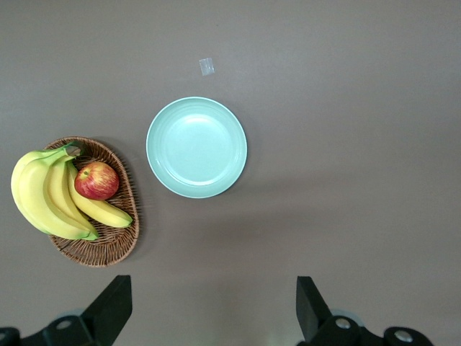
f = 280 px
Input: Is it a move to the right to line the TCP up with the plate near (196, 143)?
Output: Nope
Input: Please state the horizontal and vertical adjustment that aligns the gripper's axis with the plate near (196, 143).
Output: 63 millimeters left and 92 millimeters up
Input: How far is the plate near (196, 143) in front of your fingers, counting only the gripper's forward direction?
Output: 405 millimeters
